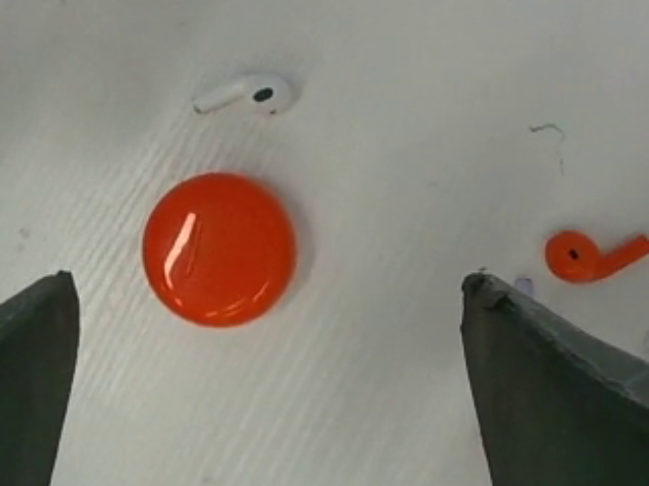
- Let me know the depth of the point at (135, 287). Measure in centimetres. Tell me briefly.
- I'd say 26.6 cm.
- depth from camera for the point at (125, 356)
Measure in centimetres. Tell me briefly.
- I'd estimate 26.7 cm.
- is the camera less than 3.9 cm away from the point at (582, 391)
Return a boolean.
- false
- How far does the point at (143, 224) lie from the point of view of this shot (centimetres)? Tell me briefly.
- Maybe 26.5 cm.
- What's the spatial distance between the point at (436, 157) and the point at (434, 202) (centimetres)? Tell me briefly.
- Approximately 1.4 cm.
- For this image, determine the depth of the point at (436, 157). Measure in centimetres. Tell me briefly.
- It's roughly 25.7 cm from the lens.
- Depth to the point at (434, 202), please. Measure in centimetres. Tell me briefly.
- It's roughly 25.7 cm from the lens.
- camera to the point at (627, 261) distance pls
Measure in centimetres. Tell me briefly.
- The camera is 24.8 cm from the point at (627, 261).
